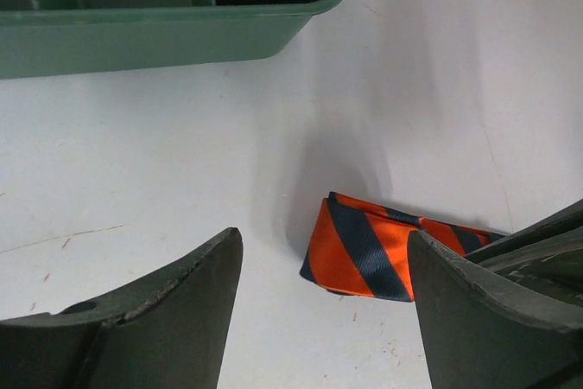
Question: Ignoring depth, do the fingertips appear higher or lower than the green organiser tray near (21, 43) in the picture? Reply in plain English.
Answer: In the picture, the fingertips appear lower than the green organiser tray near (21, 43).

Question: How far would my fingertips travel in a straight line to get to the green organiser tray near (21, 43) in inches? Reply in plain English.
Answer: The gap is 5.4 inches.

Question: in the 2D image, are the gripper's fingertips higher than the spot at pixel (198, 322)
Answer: Yes.

